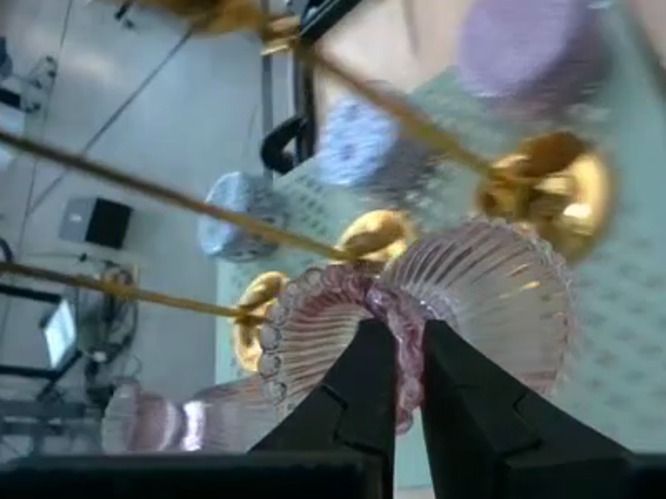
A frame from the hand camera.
<question>From the camera, how far is the point at x=575, y=218? Tell me briefly.</question>
<answer>Depth: 0.2 metres.</answer>
<question>Which sits in front relative to the camera, the point at x=114, y=112 or the point at x=553, y=9? Answer in a sentence.</question>
<answer>It looks like the point at x=553, y=9 is nearer.</answer>
<question>camera to the point at x=30, y=228 distance pls
Tell me briefly.</question>
<answer>Depth: 4.2 metres.</answer>
<question>How much distance separates the camera from the point at x=212, y=240? Tell me briefly.</question>
<answer>Maybe 0.4 metres.</answer>
<question>Depth order question: does the point at x=50, y=93 come after the point at x=20, y=232 going away from the camera? True or false?</question>
<answer>true</answer>
